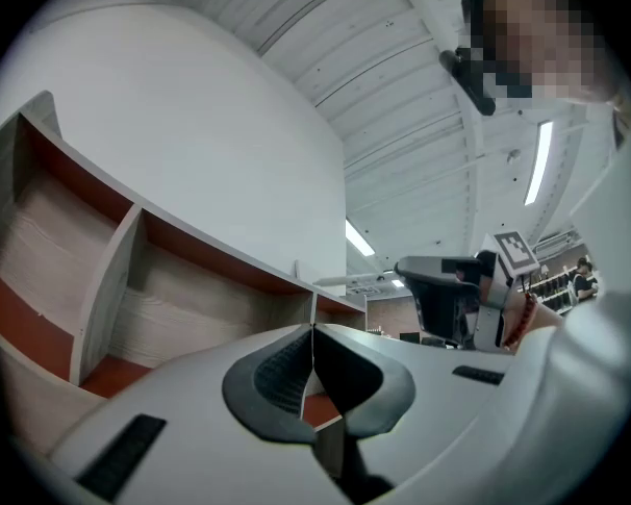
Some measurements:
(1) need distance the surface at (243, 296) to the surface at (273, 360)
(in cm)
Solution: 27.8 centimetres.
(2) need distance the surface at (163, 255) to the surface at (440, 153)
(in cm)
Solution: 231.5 centimetres.
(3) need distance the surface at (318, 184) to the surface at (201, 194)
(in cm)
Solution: 53.9 centimetres.
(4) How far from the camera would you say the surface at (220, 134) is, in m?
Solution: 0.348 metres.
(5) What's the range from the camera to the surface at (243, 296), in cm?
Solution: 30.8 centimetres.
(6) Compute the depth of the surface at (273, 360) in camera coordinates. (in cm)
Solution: 6.7 centimetres.
